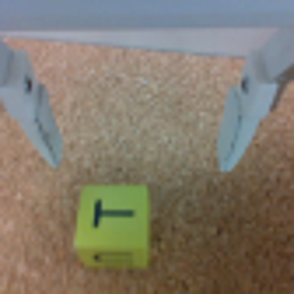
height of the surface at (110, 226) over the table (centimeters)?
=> Measured up from the table, the surface at (110, 226) is at 3.5 centimeters.
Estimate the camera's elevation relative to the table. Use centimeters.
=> The camera is 20.5 centimeters above the table.
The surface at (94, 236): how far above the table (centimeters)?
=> Relative to the table, the height of the surface at (94, 236) is 3.5 centimeters.
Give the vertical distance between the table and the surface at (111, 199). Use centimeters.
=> The surface at (111, 199) is 3.5 centimeters above the table.
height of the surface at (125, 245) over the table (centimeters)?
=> The surface at (125, 245) is 3.5 centimeters above the table.
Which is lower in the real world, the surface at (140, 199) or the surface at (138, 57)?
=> Of the surface at (140, 199) and the surface at (138, 57), the surface at (138, 57) is lower.
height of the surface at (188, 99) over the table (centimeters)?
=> Relative to the table, the height of the surface at (188, 99) is 0.0 centimeters.
